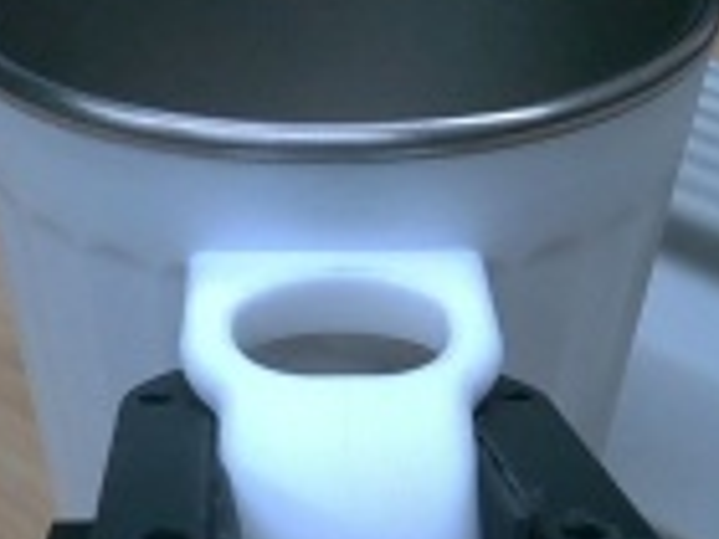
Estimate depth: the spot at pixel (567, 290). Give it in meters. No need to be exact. around 0.12 meters
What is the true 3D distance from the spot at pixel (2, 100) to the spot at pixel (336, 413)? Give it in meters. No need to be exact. around 0.04 meters
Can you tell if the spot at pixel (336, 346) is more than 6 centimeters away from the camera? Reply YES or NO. YES
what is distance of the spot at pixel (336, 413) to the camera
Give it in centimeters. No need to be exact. around 8 centimeters
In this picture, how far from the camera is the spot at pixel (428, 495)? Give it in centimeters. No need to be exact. around 8 centimeters
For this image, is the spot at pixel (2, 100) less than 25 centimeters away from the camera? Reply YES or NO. YES
